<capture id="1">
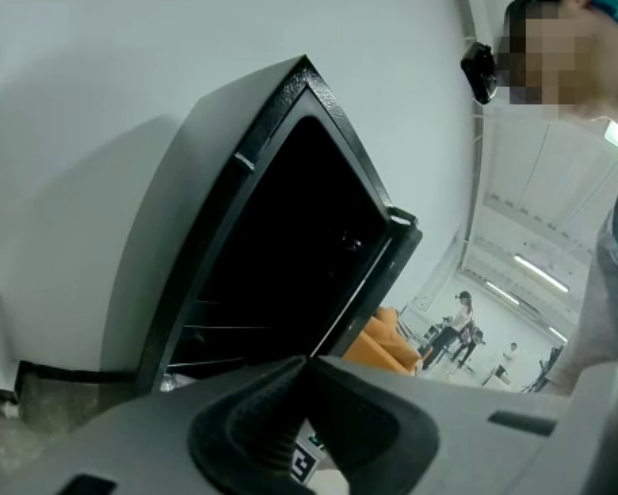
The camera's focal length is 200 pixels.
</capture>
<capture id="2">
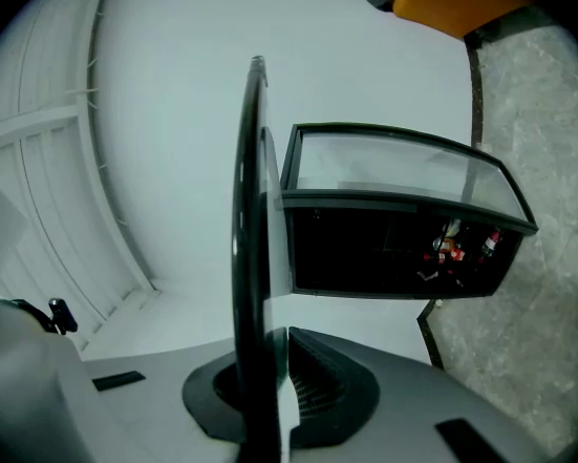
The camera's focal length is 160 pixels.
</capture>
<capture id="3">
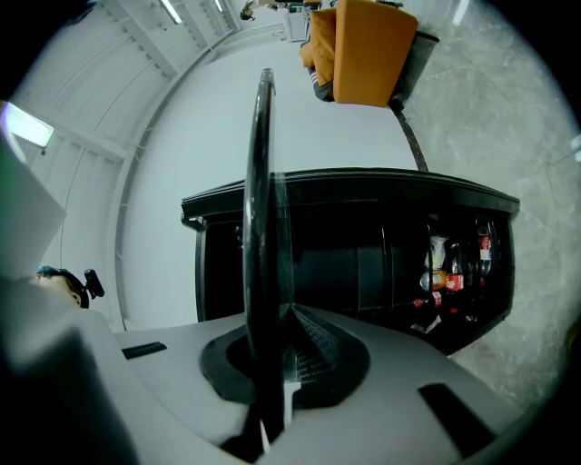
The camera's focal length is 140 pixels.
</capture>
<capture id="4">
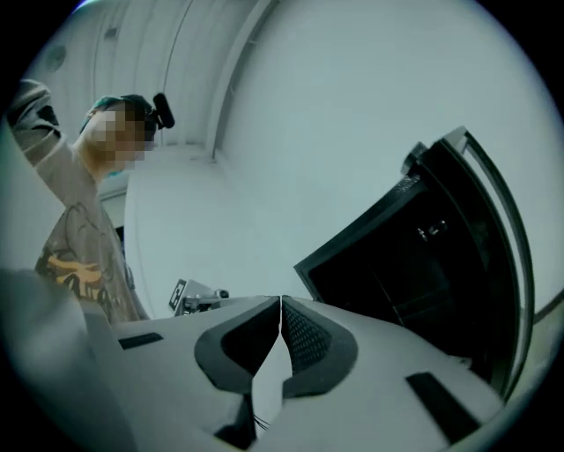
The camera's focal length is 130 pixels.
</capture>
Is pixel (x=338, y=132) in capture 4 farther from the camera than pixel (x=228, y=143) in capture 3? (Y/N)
N
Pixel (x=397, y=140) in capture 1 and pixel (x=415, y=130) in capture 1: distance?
187mm
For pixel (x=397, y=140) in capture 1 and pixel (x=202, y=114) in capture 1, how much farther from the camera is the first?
637mm
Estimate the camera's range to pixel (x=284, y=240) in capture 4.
972mm
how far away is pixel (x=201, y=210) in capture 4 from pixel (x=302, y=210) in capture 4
858mm
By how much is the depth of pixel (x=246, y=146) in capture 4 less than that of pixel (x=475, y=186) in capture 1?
1367mm
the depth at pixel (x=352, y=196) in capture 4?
549mm
